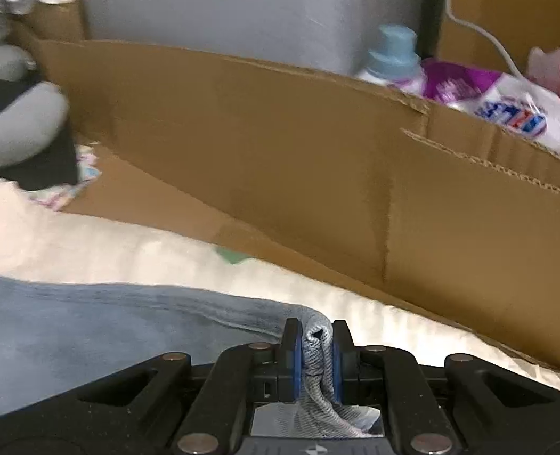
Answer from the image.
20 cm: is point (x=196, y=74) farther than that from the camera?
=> yes
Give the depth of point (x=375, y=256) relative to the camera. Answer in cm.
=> Roughly 39.3 cm.
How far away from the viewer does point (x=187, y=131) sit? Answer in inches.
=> Its depth is about 19.0 in.
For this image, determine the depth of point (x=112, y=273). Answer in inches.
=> Approximately 17.0 in.
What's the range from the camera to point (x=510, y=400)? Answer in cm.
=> Close to 6.5 cm.
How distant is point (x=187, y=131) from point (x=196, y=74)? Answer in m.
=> Looks like 0.088 m.
